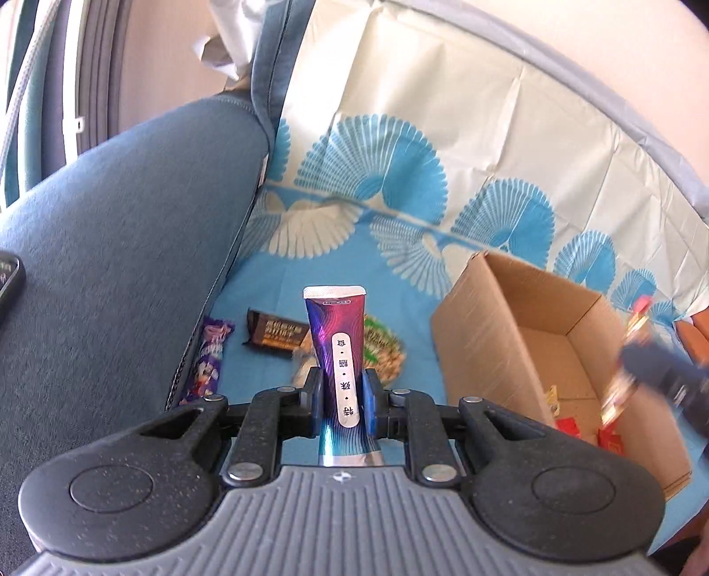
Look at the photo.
What is the depth value of the point at column 108, row 410 in cm? -> 13.4cm.
Is the point at column 229, row 37 nearer to the camera than the point at column 68, row 350, or the other way round? -> The point at column 68, row 350.
Depth check: which is nearer the camera, the point at column 161, row 300 or the point at column 432, row 75? -> The point at column 161, row 300.
Tell me the distance between the point at column 568, row 410 and the point at column 68, row 350. (in cm) -> 52.1cm.
Work out how far the point at column 161, row 300 is from the point at column 432, row 75. (in cm) -> 53.8cm.
From where this photo was taken, how far away is the point at column 96, row 230 in cm? -> 16.7cm.
Let me check the distance from the point at column 229, row 37 to the point at column 108, row 410. (in cm) -> 59.0cm.
Tell me the distance from the viewpoint to the point at column 568, row 410. (in cm) -> 35.5cm.
